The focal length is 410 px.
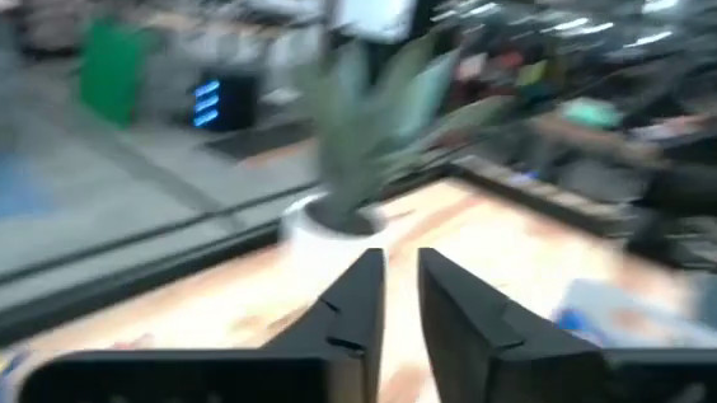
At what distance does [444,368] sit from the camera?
8.3 centimetres

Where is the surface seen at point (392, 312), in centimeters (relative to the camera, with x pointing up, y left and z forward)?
(-10.7, -3.3, 40.1)

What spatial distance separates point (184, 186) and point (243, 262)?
2.145 m

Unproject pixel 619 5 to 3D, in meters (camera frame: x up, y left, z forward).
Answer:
(1.459, -1.945, 2.994)

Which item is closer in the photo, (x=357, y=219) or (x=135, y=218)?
(x=357, y=219)

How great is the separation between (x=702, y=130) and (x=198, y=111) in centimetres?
332.2

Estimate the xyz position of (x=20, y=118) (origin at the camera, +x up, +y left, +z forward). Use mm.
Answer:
(582, 2374, 2874)

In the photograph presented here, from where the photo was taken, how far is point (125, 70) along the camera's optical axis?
2.853m

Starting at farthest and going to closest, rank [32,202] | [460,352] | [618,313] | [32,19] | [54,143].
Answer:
1. [32,19]
2. [54,143]
3. [32,202]
4. [618,313]
5. [460,352]

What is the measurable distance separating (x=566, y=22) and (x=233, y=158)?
2.785 meters

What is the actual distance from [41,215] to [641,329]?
2292mm

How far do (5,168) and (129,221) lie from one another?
2.841 feet

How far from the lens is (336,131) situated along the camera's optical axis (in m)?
0.323

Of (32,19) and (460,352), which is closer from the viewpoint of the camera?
(460,352)

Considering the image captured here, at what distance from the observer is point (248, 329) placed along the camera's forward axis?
36.6 centimetres

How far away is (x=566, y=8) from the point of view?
3195 mm

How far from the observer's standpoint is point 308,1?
3.508 metres

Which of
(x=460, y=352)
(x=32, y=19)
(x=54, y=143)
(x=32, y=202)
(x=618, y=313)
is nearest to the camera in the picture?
(x=460, y=352)

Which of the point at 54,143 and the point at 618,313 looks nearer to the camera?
the point at 618,313

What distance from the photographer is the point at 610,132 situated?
6.269 feet

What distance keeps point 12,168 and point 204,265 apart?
8.204 feet

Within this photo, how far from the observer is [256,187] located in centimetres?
249.2

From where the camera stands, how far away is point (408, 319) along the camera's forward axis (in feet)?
1.295
